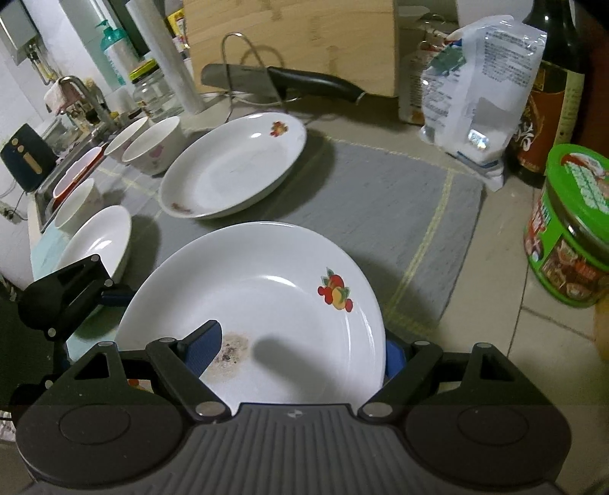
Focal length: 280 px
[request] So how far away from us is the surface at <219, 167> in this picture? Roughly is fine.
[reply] 33 cm
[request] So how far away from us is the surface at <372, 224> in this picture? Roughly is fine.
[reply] 22 cm
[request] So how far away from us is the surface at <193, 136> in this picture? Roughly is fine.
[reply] 42 cm
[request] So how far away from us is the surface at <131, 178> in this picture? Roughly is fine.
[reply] 42 cm
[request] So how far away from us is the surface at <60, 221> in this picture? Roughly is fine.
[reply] 36 cm
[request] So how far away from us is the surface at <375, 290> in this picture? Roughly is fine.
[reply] 19 cm
